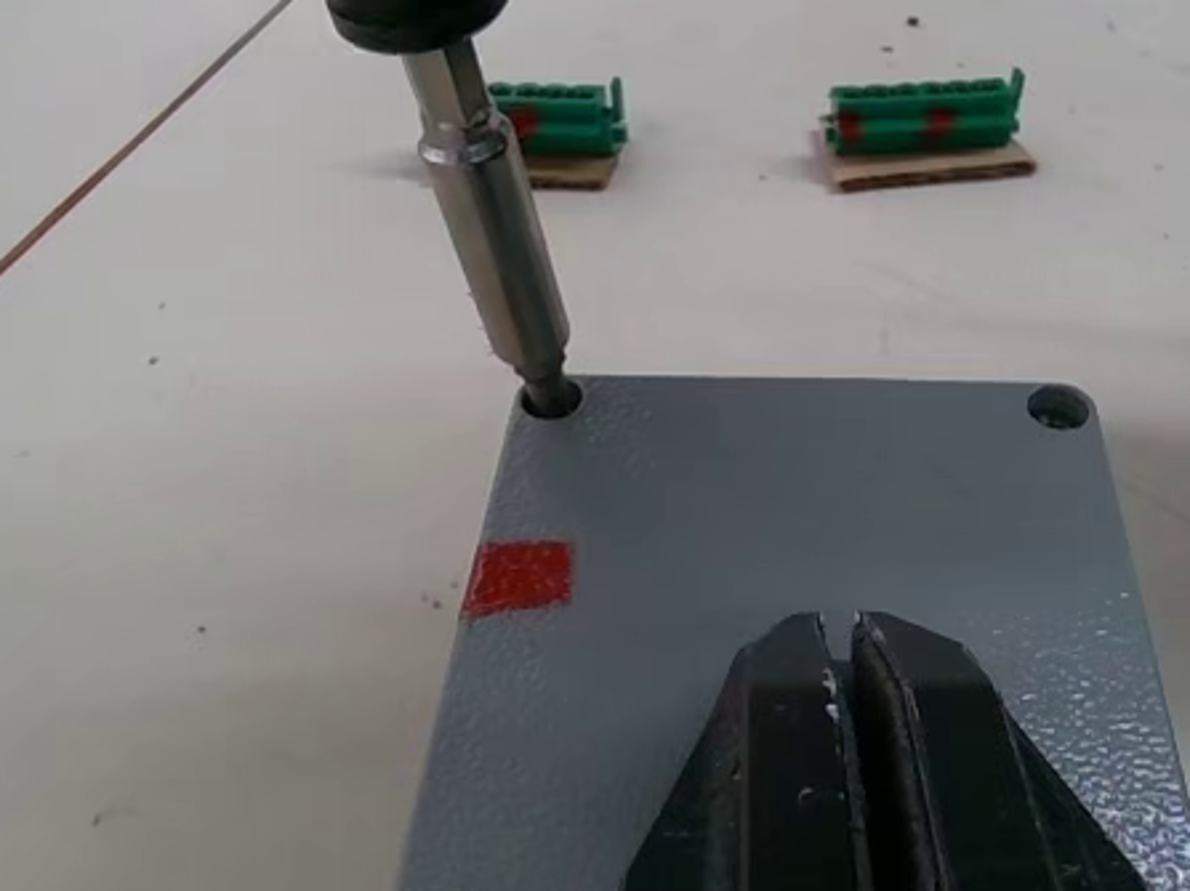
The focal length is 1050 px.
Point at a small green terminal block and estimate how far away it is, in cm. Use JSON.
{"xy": [959, 113], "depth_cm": 25.8}
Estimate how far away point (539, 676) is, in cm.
10.5
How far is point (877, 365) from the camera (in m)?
0.216
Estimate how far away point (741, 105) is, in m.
0.280
